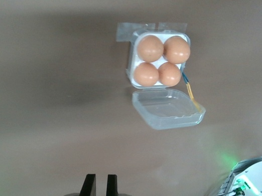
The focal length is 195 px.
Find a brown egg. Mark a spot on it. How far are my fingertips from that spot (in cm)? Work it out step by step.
Where the fingertips would meet: pixel (102, 186), depth ≈ 16.4 cm
Brown egg: pixel (150, 49), depth ≈ 30.9 cm
Forward = object depth - fingertip depth = 30.9 - 16.4 = 14.5 cm
Right of the fingertips ≈ 6.8 cm
Down from the fingertips ≈ -16.4 cm
Distance = √(forward² + right² + down²) = √(14.5² + 6.8² + (-16.4)²) = 22.9 cm
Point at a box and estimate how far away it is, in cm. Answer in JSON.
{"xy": [132, 65], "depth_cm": 33.9}
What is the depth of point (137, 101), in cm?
33.9
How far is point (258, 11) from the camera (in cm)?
37.8
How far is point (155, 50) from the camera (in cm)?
31.0
